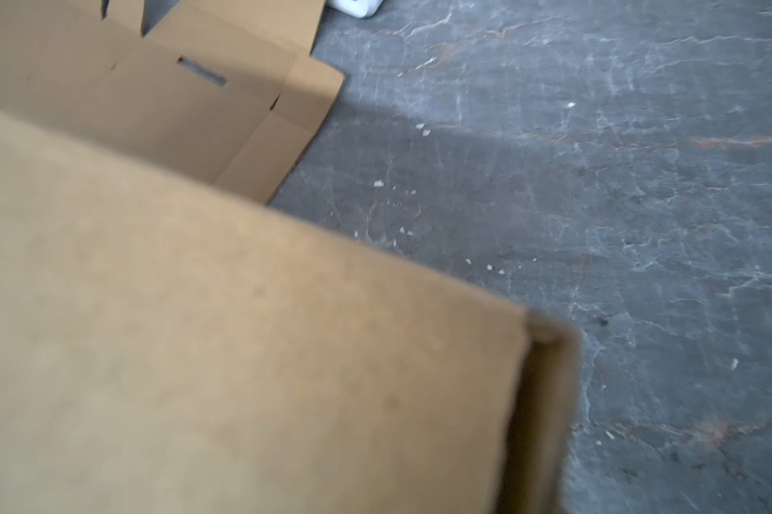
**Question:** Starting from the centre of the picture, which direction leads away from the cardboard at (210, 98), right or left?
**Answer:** Right

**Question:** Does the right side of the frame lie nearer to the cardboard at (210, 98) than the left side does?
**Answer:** No

